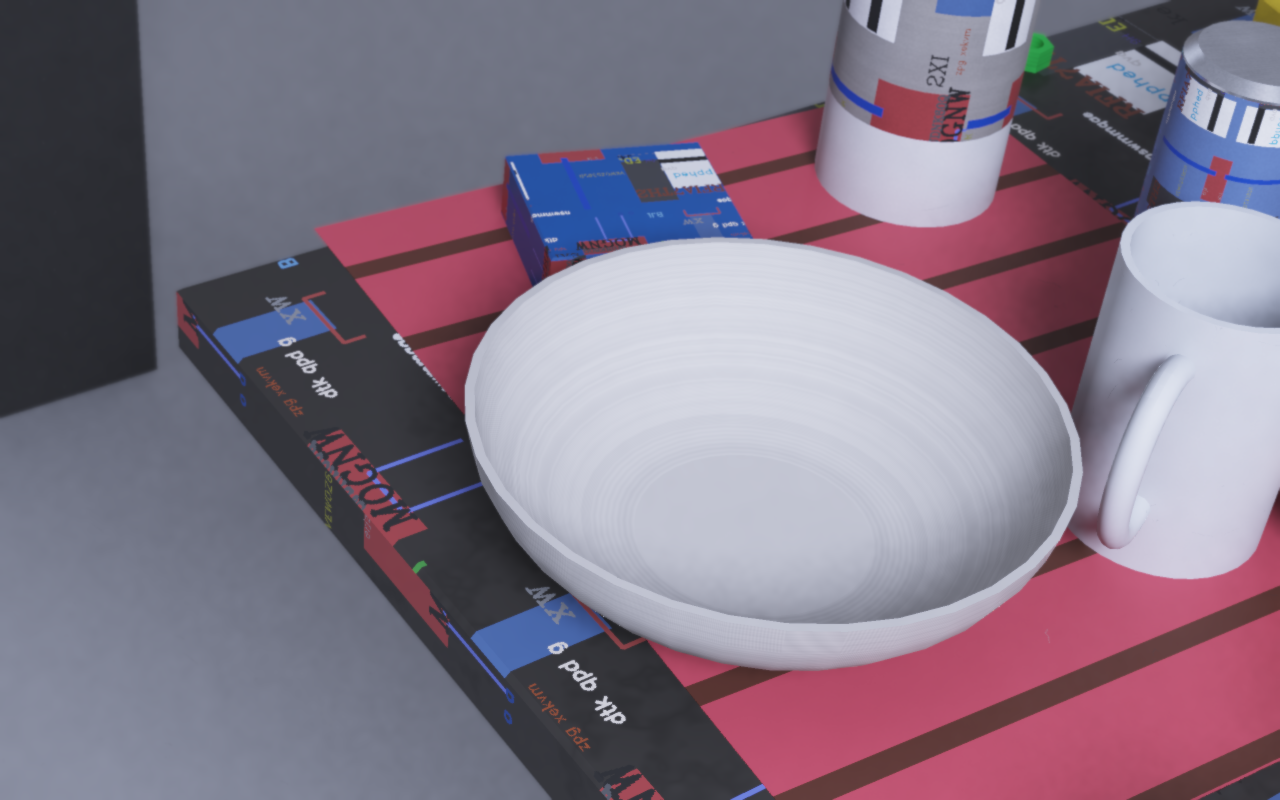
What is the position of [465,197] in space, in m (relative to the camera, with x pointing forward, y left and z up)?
(0.842, 0.069, 0.080)

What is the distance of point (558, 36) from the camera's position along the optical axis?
2.75 metres

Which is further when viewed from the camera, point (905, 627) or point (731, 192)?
point (731, 192)

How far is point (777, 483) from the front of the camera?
2.351ft

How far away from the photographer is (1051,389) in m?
0.69

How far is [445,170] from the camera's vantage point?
2.47 meters

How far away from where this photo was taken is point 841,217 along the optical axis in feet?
2.81

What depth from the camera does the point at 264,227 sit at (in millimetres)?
2346

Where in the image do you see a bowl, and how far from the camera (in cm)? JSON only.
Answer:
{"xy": [770, 450], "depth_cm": 72.9}

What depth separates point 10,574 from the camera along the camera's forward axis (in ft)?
6.19

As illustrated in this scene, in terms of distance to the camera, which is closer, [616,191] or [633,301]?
[633,301]

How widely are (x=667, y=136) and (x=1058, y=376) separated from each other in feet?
5.99

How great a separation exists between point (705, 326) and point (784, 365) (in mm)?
31

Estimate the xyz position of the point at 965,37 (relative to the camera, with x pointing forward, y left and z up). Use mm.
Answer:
(804, -123, 137)

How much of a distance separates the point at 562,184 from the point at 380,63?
1899 millimetres

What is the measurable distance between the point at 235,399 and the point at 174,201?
5.462ft

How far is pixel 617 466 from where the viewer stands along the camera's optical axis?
2.339 feet

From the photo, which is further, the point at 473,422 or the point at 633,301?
the point at 633,301
